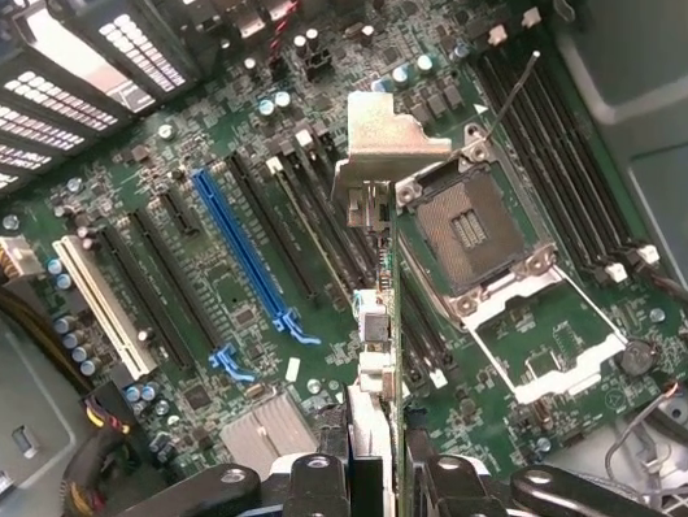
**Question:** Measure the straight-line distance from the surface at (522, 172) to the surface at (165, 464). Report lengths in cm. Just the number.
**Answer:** 26.4

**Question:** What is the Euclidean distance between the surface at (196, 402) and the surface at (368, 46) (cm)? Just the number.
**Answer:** 22.2

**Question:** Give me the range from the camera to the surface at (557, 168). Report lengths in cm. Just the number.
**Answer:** 28.6

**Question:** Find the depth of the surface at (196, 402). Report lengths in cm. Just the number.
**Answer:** 28.9

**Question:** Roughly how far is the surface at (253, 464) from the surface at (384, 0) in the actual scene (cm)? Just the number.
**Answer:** 26.9

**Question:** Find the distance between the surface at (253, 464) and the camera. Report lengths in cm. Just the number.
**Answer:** 28.5

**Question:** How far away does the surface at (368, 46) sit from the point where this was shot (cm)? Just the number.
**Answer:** 28.5

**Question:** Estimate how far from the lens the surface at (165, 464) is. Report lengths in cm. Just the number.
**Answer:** 28.9

